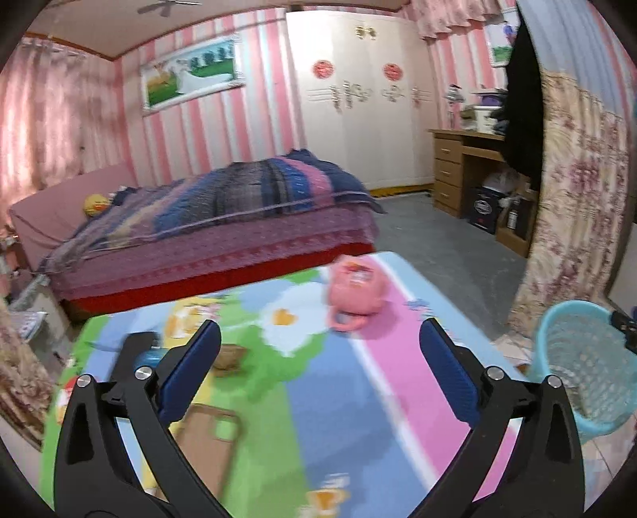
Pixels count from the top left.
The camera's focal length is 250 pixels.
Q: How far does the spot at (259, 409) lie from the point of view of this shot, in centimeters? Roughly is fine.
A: It's 23 centimeters away.
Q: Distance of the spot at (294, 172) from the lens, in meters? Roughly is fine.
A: The spot at (294, 172) sits about 1.24 meters away.
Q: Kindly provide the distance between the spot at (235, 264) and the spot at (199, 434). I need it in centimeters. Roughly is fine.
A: Looks like 93 centimeters.
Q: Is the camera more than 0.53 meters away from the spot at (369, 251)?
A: Yep
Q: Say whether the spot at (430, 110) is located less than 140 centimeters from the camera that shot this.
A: Nope
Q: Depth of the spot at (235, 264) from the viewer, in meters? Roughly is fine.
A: I'd estimate 1.08 meters.
